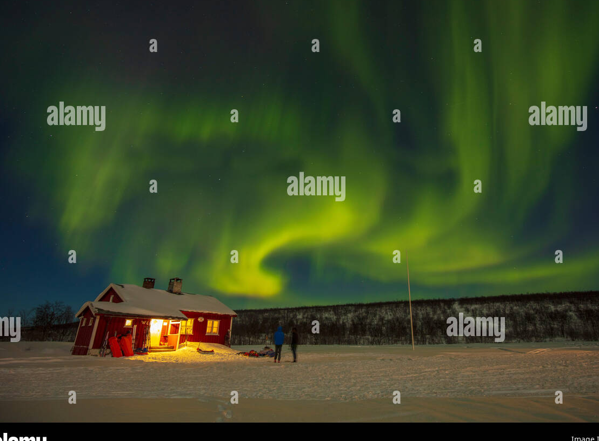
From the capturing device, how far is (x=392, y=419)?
712 centimetres

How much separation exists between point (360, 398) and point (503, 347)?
93.5 ft

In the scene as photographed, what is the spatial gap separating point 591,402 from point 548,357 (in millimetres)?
13774

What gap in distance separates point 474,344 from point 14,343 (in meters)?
50.0

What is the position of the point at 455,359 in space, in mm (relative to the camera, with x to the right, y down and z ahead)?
(9345, 8280, 21539)

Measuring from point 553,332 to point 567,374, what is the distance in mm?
44606

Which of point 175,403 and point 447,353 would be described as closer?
point 175,403

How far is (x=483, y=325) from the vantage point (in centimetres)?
6226

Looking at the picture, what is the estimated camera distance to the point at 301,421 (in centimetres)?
702

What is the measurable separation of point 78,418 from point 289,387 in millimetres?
6242

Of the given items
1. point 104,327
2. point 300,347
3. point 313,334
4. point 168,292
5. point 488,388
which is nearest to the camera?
point 488,388

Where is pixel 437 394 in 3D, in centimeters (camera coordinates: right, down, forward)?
(373, 471, 979)

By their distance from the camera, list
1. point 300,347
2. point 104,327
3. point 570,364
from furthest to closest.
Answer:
1. point 300,347
2. point 104,327
3. point 570,364

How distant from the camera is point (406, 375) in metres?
14.5

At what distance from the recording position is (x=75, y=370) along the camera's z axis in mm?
16881

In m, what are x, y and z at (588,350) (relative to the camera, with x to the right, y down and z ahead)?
(19.27, 8.68, 23.53)

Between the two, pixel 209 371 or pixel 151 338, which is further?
pixel 151 338

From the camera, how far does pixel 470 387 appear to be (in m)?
10.7

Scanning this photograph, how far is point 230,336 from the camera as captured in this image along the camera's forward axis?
36.0 meters

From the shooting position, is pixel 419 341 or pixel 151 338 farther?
pixel 419 341

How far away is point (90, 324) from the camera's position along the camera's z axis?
2811 cm

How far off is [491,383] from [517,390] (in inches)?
58.0
